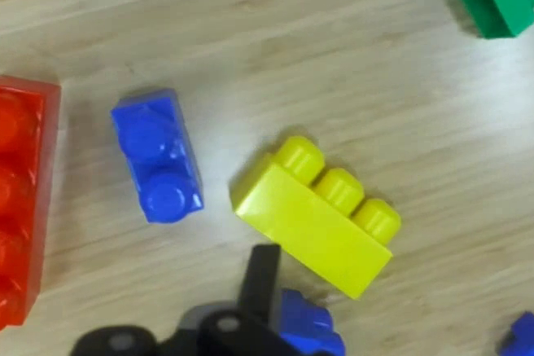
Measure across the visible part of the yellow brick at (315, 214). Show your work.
Real size ≈ 6.0 cm
Edge pixels: (286, 251), (349, 174)
Size in the image = sqrt((349 - 286)^2 + (251 - 174)^2) = 99 px
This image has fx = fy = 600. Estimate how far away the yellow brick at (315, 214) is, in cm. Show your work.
Depth = focal length * real size / size in the image = 600 * 6.0 / 99 = 36.4 cm
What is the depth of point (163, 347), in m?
0.11
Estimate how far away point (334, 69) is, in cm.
36.2
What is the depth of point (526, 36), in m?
0.38
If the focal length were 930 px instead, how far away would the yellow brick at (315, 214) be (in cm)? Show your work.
Depth = focal length * real size / size in the image = 930 * 6.0 / 99 = 56.4 cm
